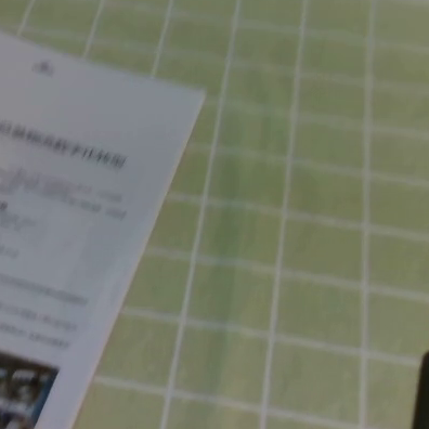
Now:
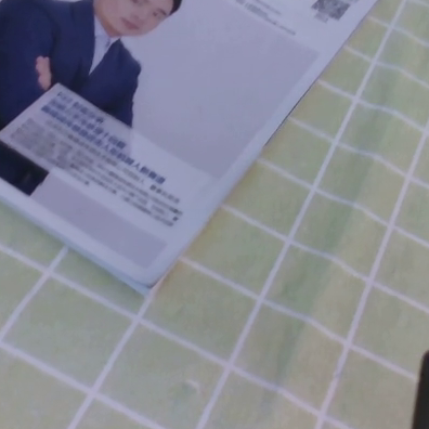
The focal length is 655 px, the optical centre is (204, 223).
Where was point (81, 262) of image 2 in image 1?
out of view
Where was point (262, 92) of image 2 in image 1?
[105, 234]
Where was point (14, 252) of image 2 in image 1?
out of view
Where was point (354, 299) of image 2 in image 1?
out of view
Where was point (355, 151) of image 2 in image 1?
[215, 266]
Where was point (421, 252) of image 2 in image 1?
[304, 360]
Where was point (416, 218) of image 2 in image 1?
[291, 321]
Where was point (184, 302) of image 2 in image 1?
out of view
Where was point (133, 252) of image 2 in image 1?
out of view
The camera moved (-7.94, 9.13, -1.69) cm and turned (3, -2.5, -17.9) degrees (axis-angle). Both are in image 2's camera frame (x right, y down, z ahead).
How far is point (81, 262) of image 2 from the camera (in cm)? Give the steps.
In image 1: out of view, so can't triangulate
Estimated depth ≈ 31.9 cm
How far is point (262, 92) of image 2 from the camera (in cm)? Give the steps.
In image 1: (105, 234)
Lens distortion: small
Corrected for the turn = (105, 234) rotated by (-3, 2.5, 17.9) degrees = (130, 241)
Parallax in y = 241 - 92 = 149 px
Pixels from centre = 241 - 223 = 18 px
Depth = (focal length · move down - pixels from centre · move ahead) / parallax = (655 · 9.13 - 18 · (-1.69)) / 149 = (5980.15 - (-30.42)) / 149 = 6010.57 / 149 = 40.3 cm
